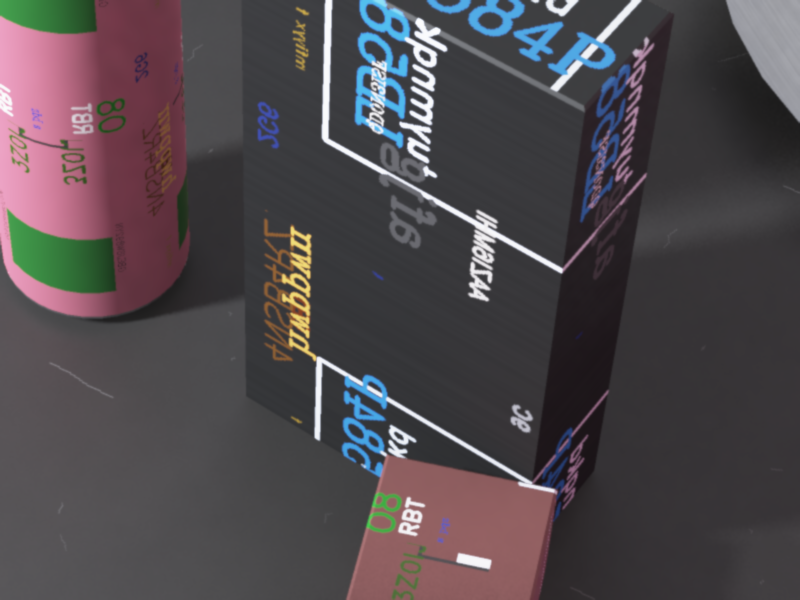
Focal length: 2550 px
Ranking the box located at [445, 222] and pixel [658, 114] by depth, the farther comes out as pixel [658, 114].
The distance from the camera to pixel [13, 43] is 63.3 cm.
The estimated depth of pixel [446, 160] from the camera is 57.7 cm.
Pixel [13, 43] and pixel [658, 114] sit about 22.6 cm from each other.
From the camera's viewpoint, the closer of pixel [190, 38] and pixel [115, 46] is pixel [115, 46].
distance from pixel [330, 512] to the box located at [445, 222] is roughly 11.9 cm
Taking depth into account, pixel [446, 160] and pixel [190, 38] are 23.0 cm apart.
